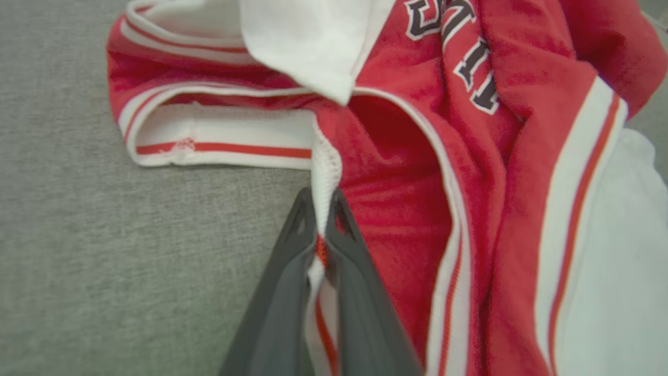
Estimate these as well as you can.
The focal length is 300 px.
[request] The spot at (x=520, y=105): less than 0.3 m from camera?
[reply] Yep
[request] The spot at (x=370, y=212): less than 0.2 m from camera?
[reply] Yep
[request] The spot at (x=44, y=217): less than 0.04 m from camera?
[reply] Nope
[request] The spot at (x=222, y=282): less than 0.2 m from camera?
[reply] Yep
[request] The spot at (x=154, y=368): less than 0.11 m from camera?
[reply] Yep
[request] The spot at (x=164, y=108): less than 0.2 m from camera?
[reply] Yep
[request] If I drew a straight line from the spot at (x=164, y=108) to the spot at (x=207, y=370), how long would it be?
[reply] 0.084 m
[request] If I drew a straight line from the spot at (x=520, y=105) to the spot at (x=222, y=282), how long would it be?
[reply] 0.134 m
